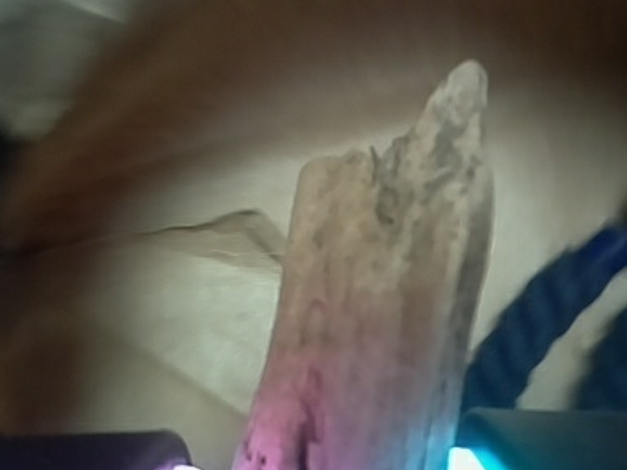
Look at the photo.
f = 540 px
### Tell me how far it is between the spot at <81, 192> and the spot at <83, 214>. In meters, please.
My estimate is 0.008 m.

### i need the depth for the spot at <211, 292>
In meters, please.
I'd estimate 0.173 m.

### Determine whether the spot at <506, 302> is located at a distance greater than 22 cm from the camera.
No

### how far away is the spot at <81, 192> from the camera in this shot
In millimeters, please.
Close to 167 mm.

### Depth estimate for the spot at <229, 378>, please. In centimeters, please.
About 16.8 cm from the camera.

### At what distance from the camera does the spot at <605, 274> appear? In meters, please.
I'd say 0.161 m.

